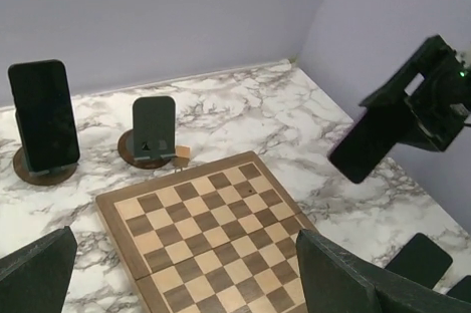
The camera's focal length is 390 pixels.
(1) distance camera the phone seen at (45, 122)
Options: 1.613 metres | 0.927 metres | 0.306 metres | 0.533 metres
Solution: 0.533 metres
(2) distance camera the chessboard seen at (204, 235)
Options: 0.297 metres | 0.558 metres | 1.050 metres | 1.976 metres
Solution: 0.558 metres
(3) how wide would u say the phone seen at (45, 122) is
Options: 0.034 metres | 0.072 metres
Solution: 0.072 metres
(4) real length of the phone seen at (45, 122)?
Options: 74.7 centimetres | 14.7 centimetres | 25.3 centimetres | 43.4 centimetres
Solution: 14.7 centimetres
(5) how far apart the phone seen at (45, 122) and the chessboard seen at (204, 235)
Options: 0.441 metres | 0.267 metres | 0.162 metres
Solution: 0.267 metres
